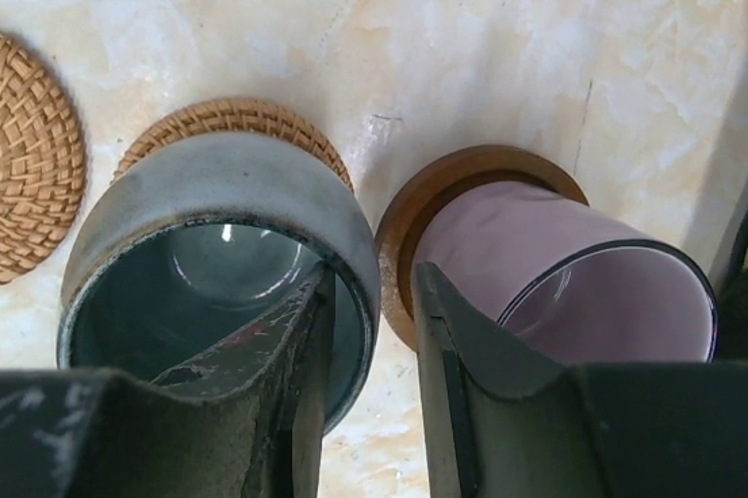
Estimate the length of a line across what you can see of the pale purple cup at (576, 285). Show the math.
Actual size ≈ 11.0 cm
Edge pixels: (434, 219), (712, 349)
Size in the image = sqrt((712 - 434)^2 + (349 - 219)^2) = 307 px
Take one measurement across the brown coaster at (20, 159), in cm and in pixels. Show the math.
Actual size ≈ 8.7 cm
Edge pixels: (20, 46), (20, 274)
Size in the image = 274 - 46 = 228 px
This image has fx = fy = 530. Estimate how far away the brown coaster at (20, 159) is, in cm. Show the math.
Depth = focal length * actual size / size in the image = 530 * 8.7 / 228 = 20.2 cm
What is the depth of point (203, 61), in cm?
20.3
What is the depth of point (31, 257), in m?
0.204
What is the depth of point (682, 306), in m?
0.181
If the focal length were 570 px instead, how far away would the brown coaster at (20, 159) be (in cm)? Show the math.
Depth = focal length * actual size / size in the image = 570 * 8.7 / 228 = 21.8 cm
